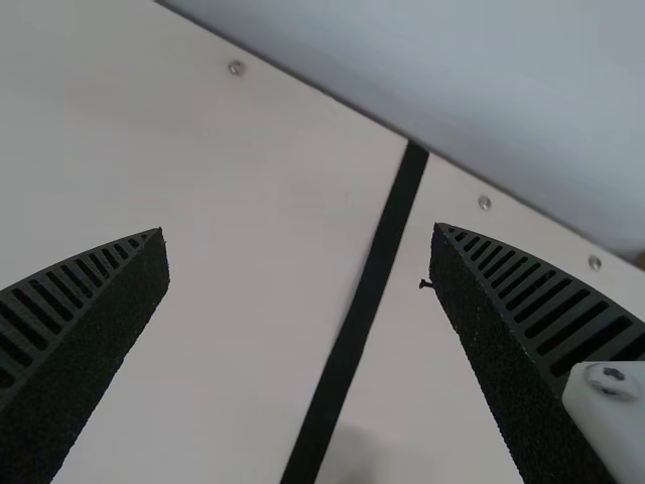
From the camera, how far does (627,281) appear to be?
15.92 inches

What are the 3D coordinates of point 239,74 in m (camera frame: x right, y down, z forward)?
(-0.069, -0.138, 0.324)

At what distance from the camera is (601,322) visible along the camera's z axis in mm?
72

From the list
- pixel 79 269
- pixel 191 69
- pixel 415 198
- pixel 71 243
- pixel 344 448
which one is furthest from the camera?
pixel 415 198

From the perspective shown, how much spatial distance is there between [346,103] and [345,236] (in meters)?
0.147

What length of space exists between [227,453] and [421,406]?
0.150 meters

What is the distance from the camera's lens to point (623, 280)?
15.86 inches

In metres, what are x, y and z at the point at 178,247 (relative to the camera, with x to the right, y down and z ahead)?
(-0.103, 0.004, 0.282)

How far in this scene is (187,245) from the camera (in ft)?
0.932

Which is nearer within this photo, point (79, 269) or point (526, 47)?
point (79, 269)

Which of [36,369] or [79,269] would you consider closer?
[36,369]

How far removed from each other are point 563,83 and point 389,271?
194 millimetres

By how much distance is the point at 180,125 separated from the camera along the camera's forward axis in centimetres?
30.1

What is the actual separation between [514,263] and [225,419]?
0.238m

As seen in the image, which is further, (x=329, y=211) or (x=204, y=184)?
(x=329, y=211)

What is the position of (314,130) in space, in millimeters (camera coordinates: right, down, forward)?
(-7, -93, 333)

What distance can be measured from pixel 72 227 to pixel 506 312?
0.278 meters

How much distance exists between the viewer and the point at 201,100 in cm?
30.9

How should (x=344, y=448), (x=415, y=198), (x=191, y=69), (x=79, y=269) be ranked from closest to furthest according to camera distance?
(x=79, y=269) → (x=344, y=448) → (x=191, y=69) → (x=415, y=198)

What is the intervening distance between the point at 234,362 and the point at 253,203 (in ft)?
0.387

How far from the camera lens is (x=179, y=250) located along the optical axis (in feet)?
0.925

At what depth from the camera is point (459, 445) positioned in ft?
1.026

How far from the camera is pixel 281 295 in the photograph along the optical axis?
0.296 metres
